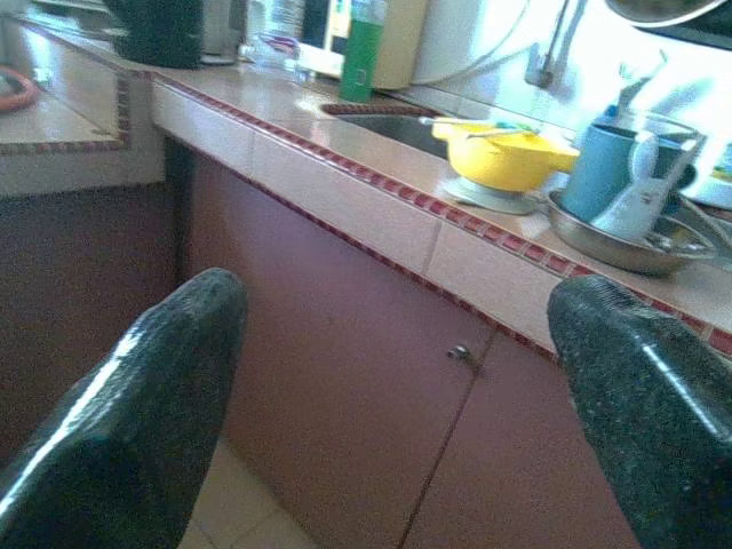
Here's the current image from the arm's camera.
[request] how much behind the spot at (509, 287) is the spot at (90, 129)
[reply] About 35.9 cm.
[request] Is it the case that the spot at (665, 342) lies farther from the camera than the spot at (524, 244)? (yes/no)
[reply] No.
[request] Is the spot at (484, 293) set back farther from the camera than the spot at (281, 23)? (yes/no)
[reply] No.
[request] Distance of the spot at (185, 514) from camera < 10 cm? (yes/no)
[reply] Yes.
